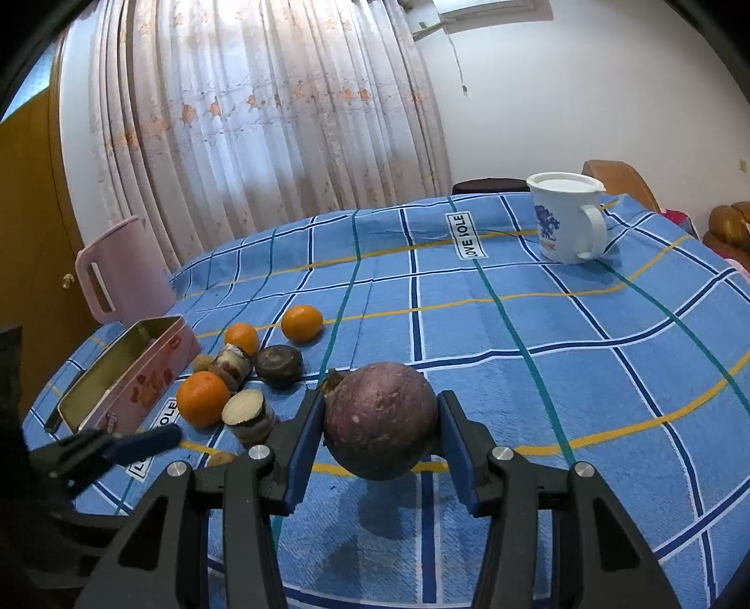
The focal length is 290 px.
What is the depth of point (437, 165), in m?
2.104
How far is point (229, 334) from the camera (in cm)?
25.3
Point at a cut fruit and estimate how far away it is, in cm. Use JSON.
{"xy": [249, 415], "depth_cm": 15.7}
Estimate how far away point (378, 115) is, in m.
1.588
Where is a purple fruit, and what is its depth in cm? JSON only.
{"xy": [381, 419], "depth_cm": 9.5}
